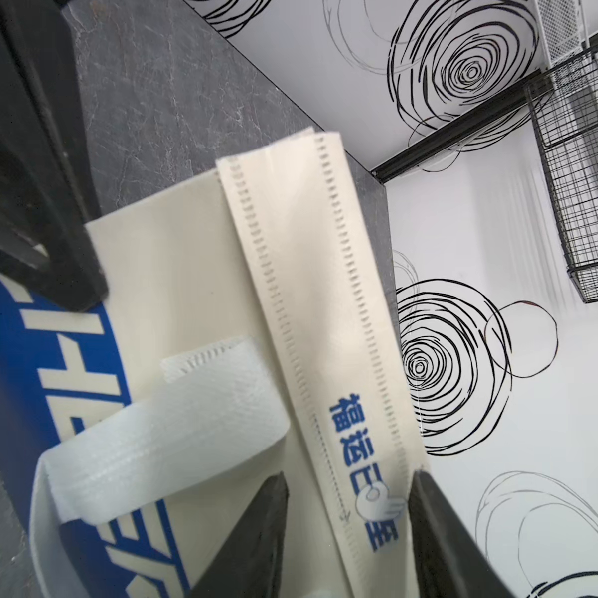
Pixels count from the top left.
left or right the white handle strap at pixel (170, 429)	Left.
